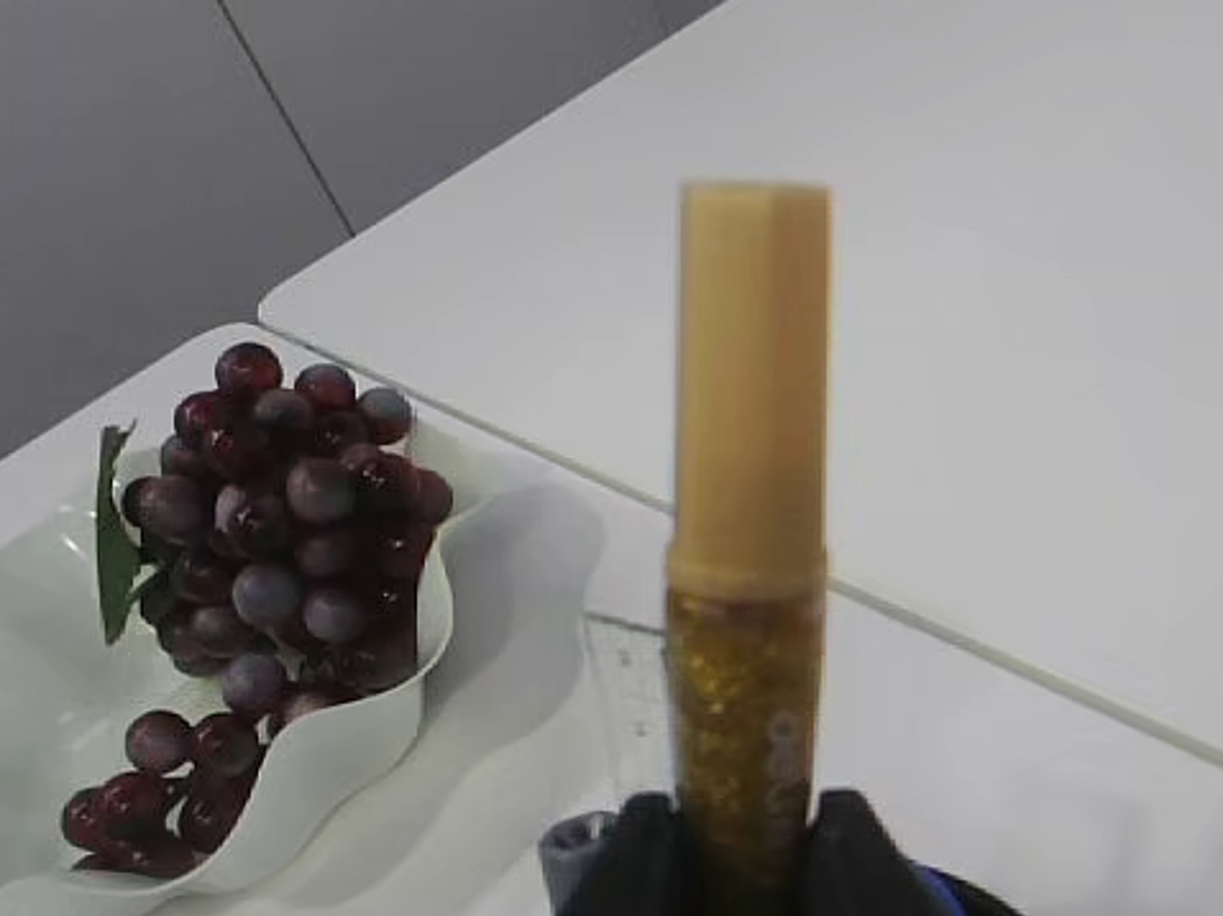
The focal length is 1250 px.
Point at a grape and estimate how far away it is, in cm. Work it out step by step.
Pixel: (157, 740)
Edges: (158, 710), (158, 773)
Apparent size = 773 − 710 = 63 px
Actual size ≈ 1.8 cm
Distance = focal length × actual size ÷ apparent size = 1250 × 1.8 ÷ 63 = 35.7 cm
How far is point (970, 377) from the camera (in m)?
0.446
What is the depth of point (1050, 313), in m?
0.462
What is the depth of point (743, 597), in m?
0.104
